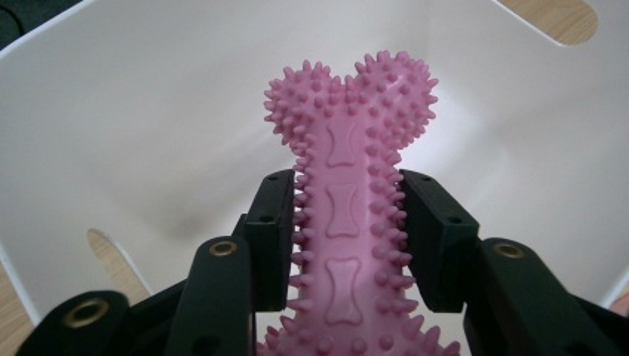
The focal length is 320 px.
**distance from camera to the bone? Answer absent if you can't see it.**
~0.087 m

